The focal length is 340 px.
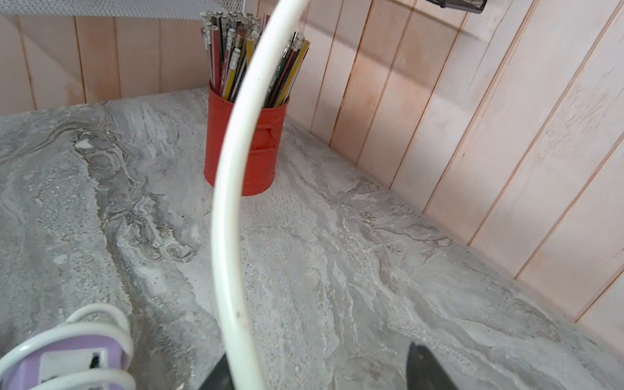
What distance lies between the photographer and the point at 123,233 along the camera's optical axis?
35.9 centimetres

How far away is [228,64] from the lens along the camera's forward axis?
0.348 metres

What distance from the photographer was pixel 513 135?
1.390 ft

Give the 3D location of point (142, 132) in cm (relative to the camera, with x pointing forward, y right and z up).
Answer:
(49.4, -23.8, 8.5)

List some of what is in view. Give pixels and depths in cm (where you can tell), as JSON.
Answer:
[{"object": "red pencil cup", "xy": [265, 160], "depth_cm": 42.6}, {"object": "purple power strip", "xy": [72, 379], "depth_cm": 19.3}, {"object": "cord", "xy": [225, 241]}]

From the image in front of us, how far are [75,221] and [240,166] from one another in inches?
13.55

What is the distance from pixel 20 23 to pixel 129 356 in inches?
18.73

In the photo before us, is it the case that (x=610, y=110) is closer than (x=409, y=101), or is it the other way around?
(x=610, y=110)

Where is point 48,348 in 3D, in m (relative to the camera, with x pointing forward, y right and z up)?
(0.204, -0.146, -0.079)

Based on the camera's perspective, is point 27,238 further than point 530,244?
No

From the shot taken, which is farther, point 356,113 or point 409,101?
point 356,113

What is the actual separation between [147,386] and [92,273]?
11.5cm

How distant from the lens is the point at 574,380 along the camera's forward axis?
1.105ft

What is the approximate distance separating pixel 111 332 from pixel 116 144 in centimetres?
30.4

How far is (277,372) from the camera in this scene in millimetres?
287

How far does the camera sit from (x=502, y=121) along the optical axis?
1.398ft

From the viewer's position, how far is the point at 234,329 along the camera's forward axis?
0.085 metres

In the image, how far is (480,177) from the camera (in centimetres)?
46.4
